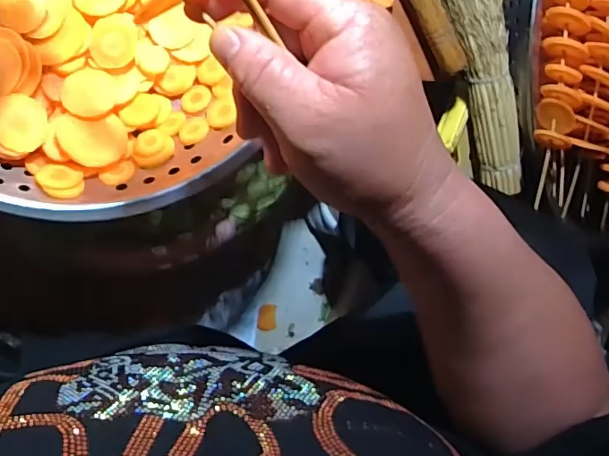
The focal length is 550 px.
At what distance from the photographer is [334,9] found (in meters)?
0.202

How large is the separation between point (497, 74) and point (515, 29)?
0.051 meters

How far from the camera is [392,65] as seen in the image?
7.89 inches

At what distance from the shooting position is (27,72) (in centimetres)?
32.0

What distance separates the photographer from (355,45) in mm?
200

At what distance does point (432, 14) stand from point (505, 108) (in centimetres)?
10.8

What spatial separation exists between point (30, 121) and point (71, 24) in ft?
0.254

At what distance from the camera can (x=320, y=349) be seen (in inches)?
18.14

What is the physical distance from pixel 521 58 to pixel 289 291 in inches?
18.34

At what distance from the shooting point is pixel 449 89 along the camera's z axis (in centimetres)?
50.3

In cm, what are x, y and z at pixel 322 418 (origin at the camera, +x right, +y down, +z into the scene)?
(1.4, 9.0, 25.3)

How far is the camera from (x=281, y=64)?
20.7 centimetres

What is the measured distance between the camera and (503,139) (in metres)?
0.472

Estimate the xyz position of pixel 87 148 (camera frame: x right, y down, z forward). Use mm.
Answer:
(-137, -50, 329)

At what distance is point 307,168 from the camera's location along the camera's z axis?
0.687 feet

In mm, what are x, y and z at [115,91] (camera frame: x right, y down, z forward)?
(-125, -91, 343)
